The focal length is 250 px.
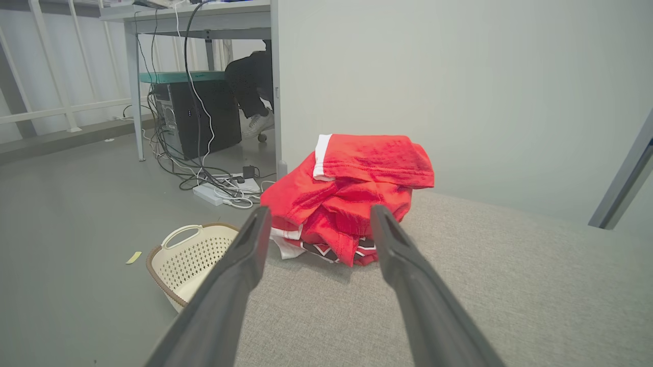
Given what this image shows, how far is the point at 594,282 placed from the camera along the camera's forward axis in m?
0.282

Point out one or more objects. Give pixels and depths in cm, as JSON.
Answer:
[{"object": "garment", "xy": [351, 193], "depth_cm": 28.8}]

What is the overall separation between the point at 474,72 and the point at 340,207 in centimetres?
60.2

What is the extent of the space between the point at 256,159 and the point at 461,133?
1309 mm

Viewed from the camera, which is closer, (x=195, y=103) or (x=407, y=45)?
(x=407, y=45)

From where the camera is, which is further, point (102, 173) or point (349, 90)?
point (102, 173)

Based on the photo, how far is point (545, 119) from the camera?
606 mm

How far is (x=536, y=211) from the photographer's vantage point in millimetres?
687

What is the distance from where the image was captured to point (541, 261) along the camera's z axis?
0.314m

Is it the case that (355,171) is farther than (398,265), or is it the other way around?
(355,171)

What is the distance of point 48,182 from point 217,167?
81.5 cm

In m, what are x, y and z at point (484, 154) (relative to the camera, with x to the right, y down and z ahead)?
(0.440, -0.113, 0.694)

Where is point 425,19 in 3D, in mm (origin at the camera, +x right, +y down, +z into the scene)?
(250, -447, 623)

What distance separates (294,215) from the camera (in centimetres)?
27.4

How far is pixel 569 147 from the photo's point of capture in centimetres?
60.7

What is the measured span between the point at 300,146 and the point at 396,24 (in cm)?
47.6

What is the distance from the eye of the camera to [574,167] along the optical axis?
0.618 m

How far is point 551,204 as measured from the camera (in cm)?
67.1
